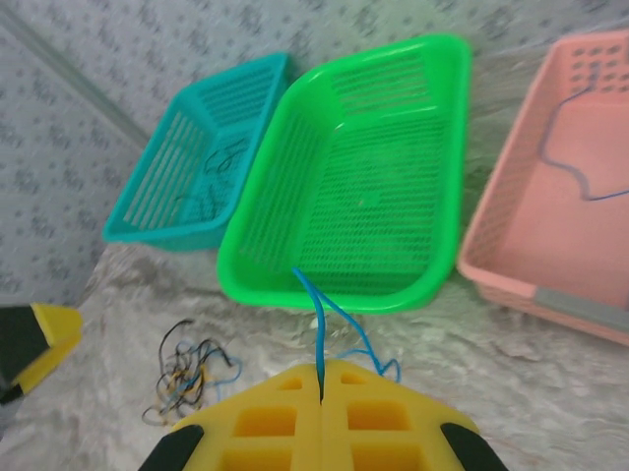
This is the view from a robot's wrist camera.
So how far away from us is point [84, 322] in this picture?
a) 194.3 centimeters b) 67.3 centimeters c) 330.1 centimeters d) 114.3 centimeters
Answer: b
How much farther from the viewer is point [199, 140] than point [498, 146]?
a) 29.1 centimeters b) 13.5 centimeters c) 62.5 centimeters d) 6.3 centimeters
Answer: a
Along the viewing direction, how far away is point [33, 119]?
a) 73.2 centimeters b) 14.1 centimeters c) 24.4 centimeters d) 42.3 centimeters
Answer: a
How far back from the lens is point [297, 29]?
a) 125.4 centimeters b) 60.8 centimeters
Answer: b
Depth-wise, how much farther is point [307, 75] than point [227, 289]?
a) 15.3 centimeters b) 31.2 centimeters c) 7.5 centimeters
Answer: a
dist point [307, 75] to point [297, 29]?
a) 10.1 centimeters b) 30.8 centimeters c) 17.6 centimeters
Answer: a
